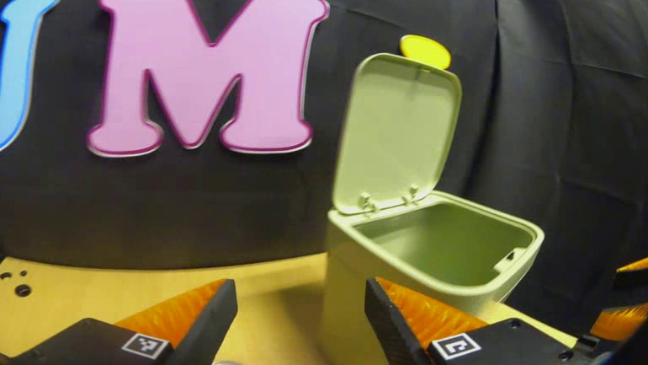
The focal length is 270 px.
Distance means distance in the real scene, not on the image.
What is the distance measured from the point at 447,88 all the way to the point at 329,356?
47.4 centimetres

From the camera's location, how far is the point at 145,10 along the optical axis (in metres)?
0.244

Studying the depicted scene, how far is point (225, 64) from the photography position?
1.114 feet

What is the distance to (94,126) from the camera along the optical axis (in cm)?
28.6

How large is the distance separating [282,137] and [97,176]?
32.3 cm

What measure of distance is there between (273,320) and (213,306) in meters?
0.378

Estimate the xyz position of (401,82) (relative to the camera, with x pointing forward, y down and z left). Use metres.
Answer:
(0.270, -0.123, -0.088)

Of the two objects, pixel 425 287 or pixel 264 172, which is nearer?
pixel 425 287

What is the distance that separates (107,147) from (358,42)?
0.464 metres

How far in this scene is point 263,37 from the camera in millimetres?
344

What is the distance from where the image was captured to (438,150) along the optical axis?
35.1cm

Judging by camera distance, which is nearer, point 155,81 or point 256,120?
point 155,81

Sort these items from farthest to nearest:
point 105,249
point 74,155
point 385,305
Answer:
point 105,249, point 74,155, point 385,305

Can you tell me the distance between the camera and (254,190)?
46.6 centimetres

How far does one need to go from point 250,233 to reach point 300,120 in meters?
0.269

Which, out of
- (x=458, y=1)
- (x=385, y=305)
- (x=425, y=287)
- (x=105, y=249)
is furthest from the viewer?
(x=458, y=1)

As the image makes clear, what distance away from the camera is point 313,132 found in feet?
1.496

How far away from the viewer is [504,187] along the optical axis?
70.0 cm

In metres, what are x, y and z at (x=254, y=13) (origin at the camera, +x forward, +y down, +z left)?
(0.320, -0.287, 0.098)

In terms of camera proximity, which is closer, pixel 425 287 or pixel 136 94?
pixel 425 287

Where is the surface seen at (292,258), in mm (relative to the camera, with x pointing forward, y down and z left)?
(615, 205, 72)

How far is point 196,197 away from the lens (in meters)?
0.423
